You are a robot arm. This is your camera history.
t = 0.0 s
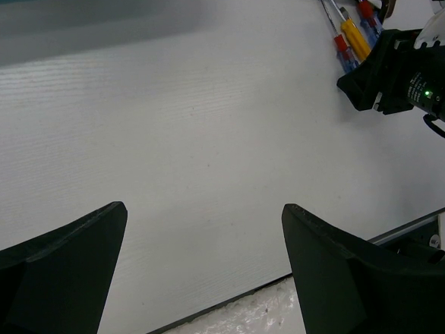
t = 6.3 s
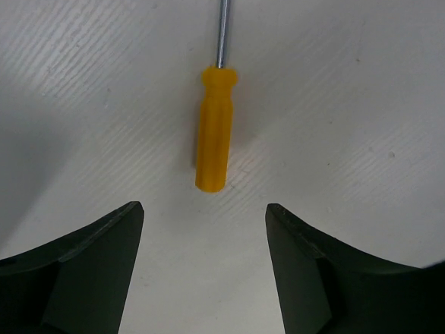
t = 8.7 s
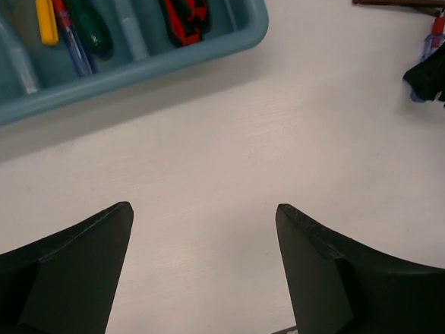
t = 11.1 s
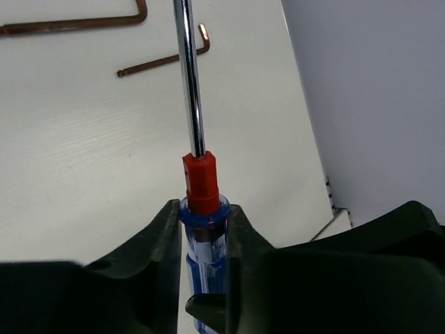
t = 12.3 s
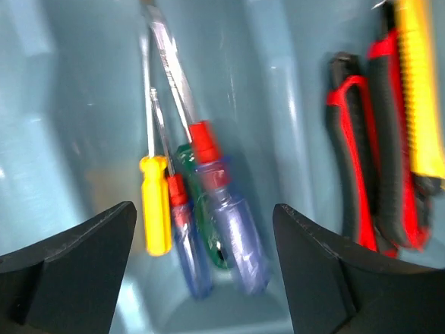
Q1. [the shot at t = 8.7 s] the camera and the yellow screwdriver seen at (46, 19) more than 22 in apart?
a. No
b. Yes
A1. a. No

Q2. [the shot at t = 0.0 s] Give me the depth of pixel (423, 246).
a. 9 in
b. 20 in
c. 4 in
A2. b. 20 in

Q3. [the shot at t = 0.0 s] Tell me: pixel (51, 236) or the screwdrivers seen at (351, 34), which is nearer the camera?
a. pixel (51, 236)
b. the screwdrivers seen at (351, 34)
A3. a. pixel (51, 236)

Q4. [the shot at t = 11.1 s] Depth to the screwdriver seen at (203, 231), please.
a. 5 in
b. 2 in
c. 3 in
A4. a. 5 in

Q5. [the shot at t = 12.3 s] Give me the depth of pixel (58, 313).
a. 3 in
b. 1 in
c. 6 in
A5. a. 3 in

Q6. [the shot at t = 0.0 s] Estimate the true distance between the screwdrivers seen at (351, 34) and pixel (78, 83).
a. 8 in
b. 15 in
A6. b. 15 in

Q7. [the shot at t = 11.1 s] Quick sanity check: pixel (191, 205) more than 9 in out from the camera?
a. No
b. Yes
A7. a. No

